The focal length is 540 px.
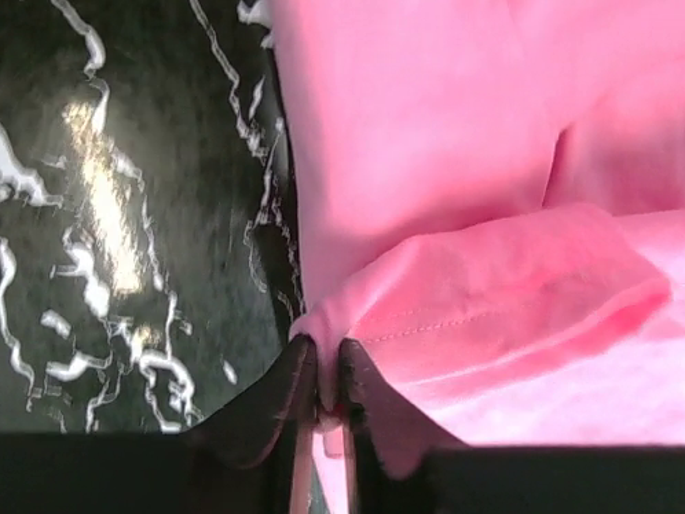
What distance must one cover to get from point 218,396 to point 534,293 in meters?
0.14

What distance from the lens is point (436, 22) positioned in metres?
0.16

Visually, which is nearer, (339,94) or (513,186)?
(339,94)

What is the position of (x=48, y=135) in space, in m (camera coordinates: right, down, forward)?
(-0.094, -0.039, 0.170)

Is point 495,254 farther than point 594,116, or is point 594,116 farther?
point 594,116

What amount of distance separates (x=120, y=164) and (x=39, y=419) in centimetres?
11.6

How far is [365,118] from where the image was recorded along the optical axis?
162 millimetres

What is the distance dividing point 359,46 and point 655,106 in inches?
4.48

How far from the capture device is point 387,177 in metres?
0.17

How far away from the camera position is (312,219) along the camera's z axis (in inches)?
7.00

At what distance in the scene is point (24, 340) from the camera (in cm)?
19.8

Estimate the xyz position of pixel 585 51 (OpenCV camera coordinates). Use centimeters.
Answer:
(8.1, -6.8, 18.1)

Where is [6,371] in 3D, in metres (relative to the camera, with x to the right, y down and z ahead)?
(-0.130, 0.044, 0.202)

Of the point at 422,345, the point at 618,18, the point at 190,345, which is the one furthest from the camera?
the point at 190,345

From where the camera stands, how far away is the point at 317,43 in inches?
6.24

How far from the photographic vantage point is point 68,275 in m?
0.19

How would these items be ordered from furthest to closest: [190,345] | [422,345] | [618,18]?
1. [190,345]
2. [618,18]
3. [422,345]

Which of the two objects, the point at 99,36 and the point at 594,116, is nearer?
the point at 99,36

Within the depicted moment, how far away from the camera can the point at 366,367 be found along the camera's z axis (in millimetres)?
112

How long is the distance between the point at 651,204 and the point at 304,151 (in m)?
0.14

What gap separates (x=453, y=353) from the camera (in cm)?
15.6

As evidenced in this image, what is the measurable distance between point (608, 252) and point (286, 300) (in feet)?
0.38

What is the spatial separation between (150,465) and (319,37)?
0.15 meters
